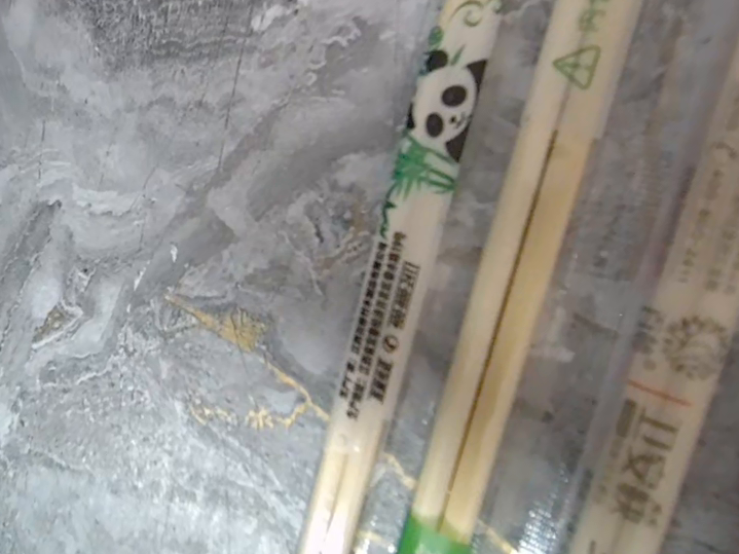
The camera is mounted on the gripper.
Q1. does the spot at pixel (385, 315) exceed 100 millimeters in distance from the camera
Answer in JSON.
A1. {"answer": true}

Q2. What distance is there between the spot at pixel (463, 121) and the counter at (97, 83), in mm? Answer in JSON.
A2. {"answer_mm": 89}

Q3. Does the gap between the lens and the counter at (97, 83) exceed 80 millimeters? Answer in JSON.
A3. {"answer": true}

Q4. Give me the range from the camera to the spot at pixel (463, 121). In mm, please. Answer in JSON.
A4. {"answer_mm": 141}

